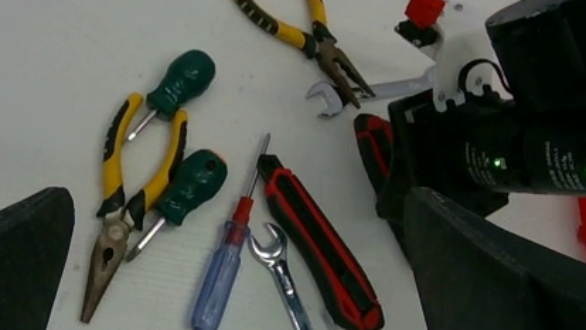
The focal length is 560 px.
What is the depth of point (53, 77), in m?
0.41
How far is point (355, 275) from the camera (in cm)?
42.0
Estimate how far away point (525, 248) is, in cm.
9.7
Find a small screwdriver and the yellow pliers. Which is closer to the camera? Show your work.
Small screwdriver: pixel (187, 80), depth ~ 41.5 cm
Yellow pliers: pixel (319, 44), depth ~ 49.0 cm
Depths: 41.5 < 49.0
Closer: small screwdriver
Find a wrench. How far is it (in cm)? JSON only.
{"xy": [272, 254], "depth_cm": 41.6}
